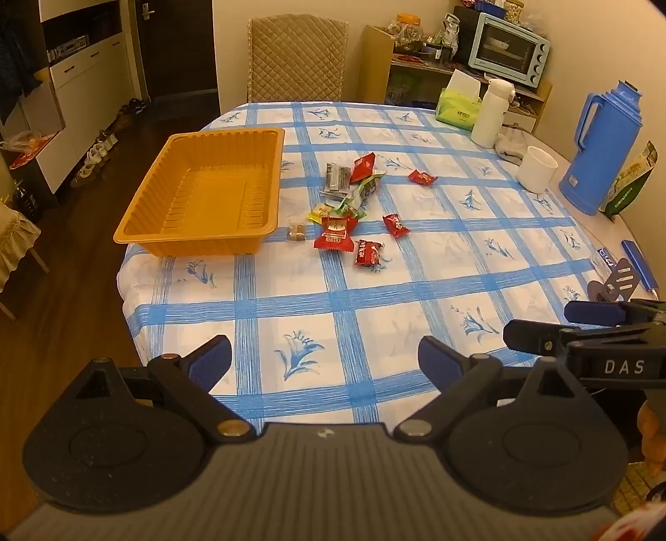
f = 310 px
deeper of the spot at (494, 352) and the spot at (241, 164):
spot at (241, 164)
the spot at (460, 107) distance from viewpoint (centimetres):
71.0
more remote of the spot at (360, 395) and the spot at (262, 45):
spot at (262, 45)
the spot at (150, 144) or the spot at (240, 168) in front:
spot at (240, 168)
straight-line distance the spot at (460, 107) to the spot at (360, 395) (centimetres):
76.8
